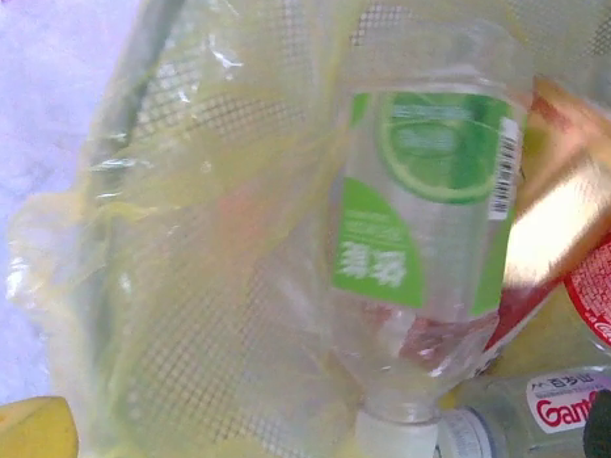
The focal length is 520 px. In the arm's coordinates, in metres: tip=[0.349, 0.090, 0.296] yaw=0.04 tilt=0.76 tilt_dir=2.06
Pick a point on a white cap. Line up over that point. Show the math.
White cap: at (399, 446)
Spot straight below the gripper: (439, 377)
Error right in the image ≈ -0.016 m
Error up in the image ≈ -0.025 m
Image right, in the arm's axes = (cos(yaw), sin(yaw)) = (cos(0.04), sin(0.04)) = (0.999, 0.040)
Image up, in the arm's axes = (-sin(yaw), cos(yaw)) = (-0.040, 0.999)
Move = error right × image right + error up × image up = -0.016 × (0.999, 0.040) + (-0.025) × (-0.040, 0.999) = (-0.015, -0.026) m
Goal = tip + move = (0.349, 0.090) + (-0.015, -0.026) = (0.334, 0.064) m
Distance to move = √((-0.015)² + (-0.026)²) = 0.030 m
Lined up before the move (within 0.02 m)? 0.030 ≥ 0.02, so no
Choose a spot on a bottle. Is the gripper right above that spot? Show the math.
Bottle: at (439, 92)
Spot straight below the gripper: (439, 377)
Error right in the image ≈ 0.011 m
Error up in the image ≈ 0.097 m
Image right, in the arm's axes = (cos(yaw), sin(yaw)) = (cos(0.04), sin(0.04)) = (0.999, 0.040)
Image up, in the arm's axes = (-sin(yaw), cos(yaw)) = (-0.040, 0.999)
Move = error right × image right + error up × image up = 0.011 × (0.999, 0.040) + 0.097 × (-0.040, 0.999) = (0.007, 0.097) m
Goal = tip + move = (0.349, 0.090) + (0.007, 0.097) = (0.356, 0.187) m
Distance to move = √(0.007² + 0.097²) = 0.097 m
Lined up (within 0.02 m)? 0.097 ≥ 0.02, so no
